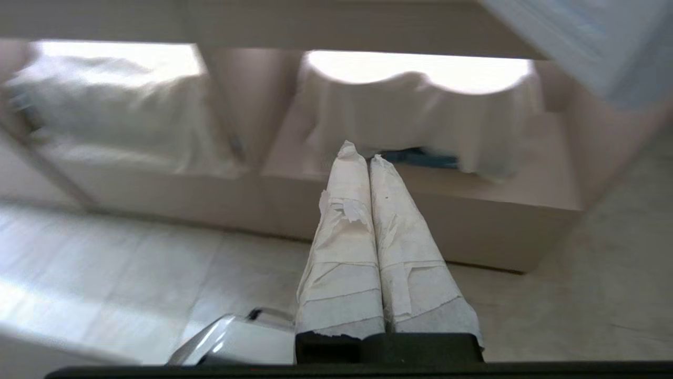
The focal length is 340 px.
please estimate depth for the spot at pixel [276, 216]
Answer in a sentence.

The range from the camera to the spot at pixel [276, 216] is 115.1 centimetres.

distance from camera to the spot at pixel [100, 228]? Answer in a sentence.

From the lens, the spot at pixel [100, 228] is about 139.6 centimetres away.

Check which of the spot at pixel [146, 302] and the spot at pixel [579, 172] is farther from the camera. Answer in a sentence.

Between the spot at pixel [146, 302] and the spot at pixel [579, 172], the greater distance from the camera belongs to the spot at pixel [146, 302].

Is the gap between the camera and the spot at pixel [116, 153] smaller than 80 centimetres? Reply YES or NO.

NO.

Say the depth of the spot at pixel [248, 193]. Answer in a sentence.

From the viewpoint of this photo, the spot at pixel [248, 193] is 105.9 centimetres away.

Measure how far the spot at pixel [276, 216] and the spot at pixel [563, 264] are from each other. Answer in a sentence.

The direct distance between the spot at pixel [276, 216] and the spot at pixel [563, 264] works out to 99.3 centimetres.

